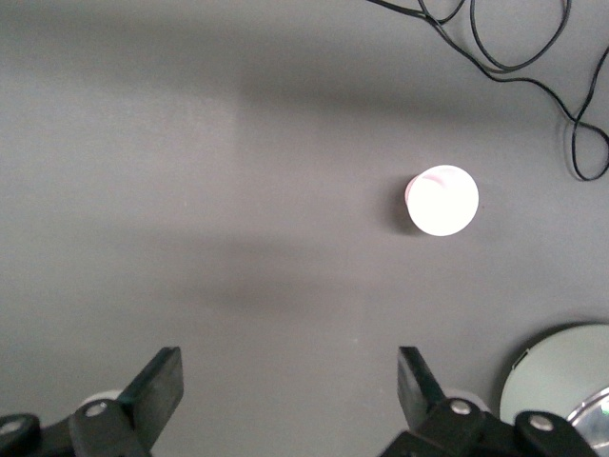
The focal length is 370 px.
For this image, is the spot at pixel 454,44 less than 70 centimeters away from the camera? yep
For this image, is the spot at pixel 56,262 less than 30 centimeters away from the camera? nope
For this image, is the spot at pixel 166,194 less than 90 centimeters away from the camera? yep
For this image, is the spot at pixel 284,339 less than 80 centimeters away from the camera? yep
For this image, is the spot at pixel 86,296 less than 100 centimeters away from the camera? yep
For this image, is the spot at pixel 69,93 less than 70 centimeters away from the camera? yep
